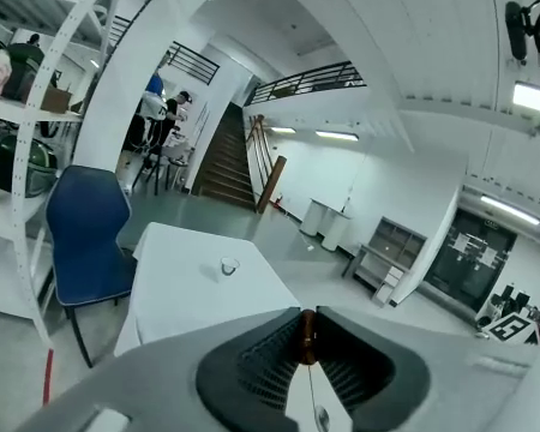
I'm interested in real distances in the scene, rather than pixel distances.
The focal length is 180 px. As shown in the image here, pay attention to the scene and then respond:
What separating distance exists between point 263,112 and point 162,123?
3005mm

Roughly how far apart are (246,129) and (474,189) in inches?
251.79

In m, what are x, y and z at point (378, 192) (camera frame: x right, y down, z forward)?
(2.112, -0.481, 3.132)

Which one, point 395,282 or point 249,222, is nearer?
point 395,282

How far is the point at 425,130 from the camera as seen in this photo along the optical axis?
82.14 inches

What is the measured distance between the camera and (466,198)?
9.034 feet

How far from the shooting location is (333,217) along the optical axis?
12.008 feet

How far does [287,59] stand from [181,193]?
22.137 ft

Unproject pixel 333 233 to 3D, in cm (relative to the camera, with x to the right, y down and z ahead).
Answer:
(120.2, 33.8, 332.9)

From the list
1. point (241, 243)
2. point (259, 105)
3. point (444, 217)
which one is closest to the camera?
point (241, 243)

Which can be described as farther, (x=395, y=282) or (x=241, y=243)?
(x=395, y=282)

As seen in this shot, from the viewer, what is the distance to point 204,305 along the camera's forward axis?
58.7cm

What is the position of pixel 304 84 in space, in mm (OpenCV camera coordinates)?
(737, -3394, 4039)

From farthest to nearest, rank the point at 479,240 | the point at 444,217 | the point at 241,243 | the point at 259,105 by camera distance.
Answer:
1. the point at 259,105
2. the point at 479,240
3. the point at 444,217
4. the point at 241,243

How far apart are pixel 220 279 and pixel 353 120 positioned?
149.68 inches

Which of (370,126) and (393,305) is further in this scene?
(370,126)

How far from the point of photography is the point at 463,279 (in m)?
3.025

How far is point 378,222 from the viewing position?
118.77 inches

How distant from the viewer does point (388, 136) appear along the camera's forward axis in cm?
306.9

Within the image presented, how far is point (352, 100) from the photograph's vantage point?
2.580 m

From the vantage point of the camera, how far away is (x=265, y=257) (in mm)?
2115

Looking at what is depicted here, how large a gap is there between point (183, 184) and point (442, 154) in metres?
4.652

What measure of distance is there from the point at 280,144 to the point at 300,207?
261.5cm
